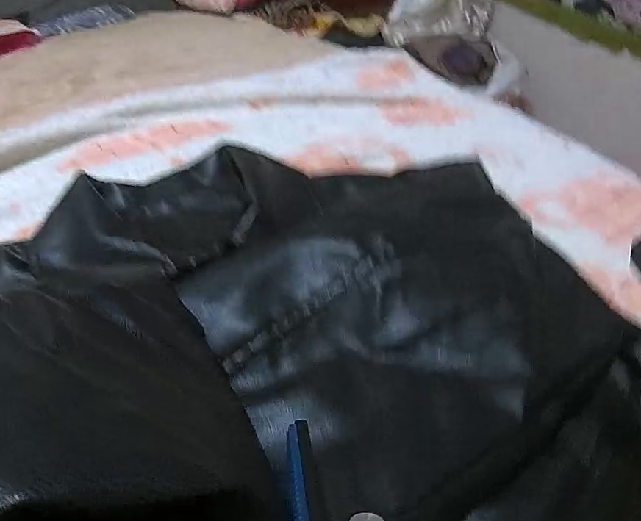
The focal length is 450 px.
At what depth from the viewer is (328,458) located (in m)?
0.155

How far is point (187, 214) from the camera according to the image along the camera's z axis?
0.292 m

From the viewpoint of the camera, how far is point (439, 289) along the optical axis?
0.212 meters

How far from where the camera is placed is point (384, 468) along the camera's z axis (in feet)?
0.500

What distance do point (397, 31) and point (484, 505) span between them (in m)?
1.789

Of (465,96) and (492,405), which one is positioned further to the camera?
(465,96)

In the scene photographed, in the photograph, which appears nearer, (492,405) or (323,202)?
(492,405)

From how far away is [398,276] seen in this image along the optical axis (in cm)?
21.6

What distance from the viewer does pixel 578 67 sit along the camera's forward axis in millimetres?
1447

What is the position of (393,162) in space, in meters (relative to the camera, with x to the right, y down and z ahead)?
(0.069, -0.092, 0.413)

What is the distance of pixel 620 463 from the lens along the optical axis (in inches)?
6.61

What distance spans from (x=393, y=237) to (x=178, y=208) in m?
0.153

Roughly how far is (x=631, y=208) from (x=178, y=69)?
69.9 centimetres

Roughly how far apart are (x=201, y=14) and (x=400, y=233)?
156.7 centimetres

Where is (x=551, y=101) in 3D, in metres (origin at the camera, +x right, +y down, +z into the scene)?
(0.941, -0.669, 1.589)

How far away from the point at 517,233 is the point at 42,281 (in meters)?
0.278

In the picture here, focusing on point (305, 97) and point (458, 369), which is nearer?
point (458, 369)

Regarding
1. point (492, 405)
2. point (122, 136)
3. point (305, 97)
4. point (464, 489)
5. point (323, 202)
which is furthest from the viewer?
point (305, 97)

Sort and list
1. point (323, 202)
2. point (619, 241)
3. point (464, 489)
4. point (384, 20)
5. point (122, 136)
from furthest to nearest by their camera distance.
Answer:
point (384, 20) → point (122, 136) → point (619, 241) → point (323, 202) → point (464, 489)

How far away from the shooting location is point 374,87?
0.625 m

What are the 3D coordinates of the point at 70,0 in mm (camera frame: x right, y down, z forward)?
(-930, -1088, 1387)

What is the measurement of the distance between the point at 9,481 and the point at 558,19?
202.2 centimetres

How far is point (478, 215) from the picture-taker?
26.7 centimetres
